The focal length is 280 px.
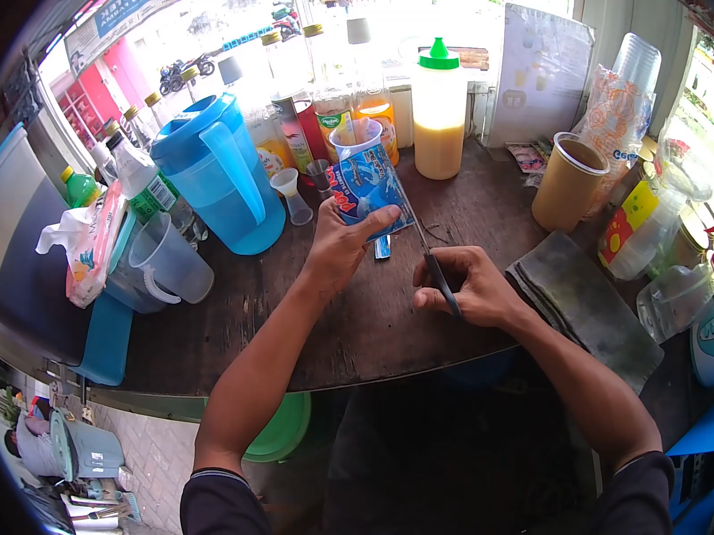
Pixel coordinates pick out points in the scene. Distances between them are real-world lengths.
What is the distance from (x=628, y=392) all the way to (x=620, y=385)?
0.67 inches

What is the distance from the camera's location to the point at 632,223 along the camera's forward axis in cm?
21.9

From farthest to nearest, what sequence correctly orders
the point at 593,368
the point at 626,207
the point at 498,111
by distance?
the point at 498,111
the point at 626,207
the point at 593,368

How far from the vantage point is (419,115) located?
0.354 m

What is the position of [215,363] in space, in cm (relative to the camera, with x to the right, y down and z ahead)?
(-20.6, 13.5, 34.0)

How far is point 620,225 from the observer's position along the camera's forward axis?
24.6cm

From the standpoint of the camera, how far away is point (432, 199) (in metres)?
0.417

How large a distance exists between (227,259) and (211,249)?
0.054m

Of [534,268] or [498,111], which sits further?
[498,111]

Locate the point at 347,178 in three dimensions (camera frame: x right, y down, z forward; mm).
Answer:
(-11, -91, 275)

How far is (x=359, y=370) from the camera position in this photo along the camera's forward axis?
0.994ft

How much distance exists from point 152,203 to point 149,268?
0.118 meters

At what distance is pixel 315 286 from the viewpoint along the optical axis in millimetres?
289

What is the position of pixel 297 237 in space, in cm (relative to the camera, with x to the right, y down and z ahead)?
(-9.4, -4.8, 42.9)

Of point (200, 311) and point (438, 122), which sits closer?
point (438, 122)

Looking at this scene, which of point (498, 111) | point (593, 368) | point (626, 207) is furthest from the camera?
point (498, 111)

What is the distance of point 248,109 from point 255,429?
0.453m

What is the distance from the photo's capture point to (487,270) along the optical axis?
0.263 metres

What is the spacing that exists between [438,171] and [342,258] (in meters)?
0.245

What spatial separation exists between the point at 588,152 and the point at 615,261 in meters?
0.166

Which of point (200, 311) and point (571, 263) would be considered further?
point (200, 311)

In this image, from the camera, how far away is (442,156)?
0.385m

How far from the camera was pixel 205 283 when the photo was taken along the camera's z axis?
0.407 metres
